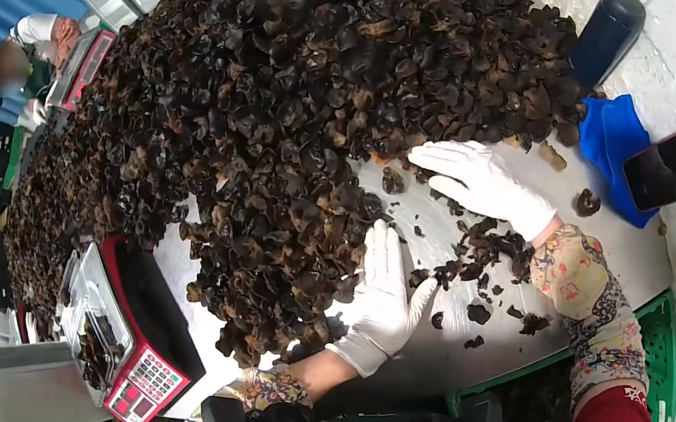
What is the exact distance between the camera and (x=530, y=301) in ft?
1.091

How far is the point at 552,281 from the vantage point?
287 mm

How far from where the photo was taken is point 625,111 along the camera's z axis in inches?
10.73

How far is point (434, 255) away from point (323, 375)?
19.9cm

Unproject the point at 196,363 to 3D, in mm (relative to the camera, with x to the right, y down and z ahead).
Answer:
(-248, 256, 450)

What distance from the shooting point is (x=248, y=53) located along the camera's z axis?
0.378m

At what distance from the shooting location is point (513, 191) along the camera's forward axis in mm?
316

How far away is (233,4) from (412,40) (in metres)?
0.244

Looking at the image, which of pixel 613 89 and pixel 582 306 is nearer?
pixel 582 306

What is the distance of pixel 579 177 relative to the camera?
1.074 ft

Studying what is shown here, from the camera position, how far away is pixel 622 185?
0.287m

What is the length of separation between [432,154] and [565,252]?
19.8 cm

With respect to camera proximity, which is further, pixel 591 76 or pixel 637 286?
pixel 591 76

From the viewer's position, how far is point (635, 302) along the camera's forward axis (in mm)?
273

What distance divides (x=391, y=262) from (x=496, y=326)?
161mm

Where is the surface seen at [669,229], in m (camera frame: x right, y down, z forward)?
(0.469, 0.030, 0.254)

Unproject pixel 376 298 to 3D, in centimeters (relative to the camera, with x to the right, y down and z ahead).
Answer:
(4.3, 10.2, 35.6)

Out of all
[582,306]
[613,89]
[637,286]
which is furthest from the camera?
[613,89]

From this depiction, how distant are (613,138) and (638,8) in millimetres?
182

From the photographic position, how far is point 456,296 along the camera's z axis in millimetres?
361

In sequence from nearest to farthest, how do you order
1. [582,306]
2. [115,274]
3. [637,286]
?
1. [582,306]
2. [637,286]
3. [115,274]

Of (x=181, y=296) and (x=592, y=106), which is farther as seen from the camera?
(x=181, y=296)

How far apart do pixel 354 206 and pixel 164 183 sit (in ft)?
1.162
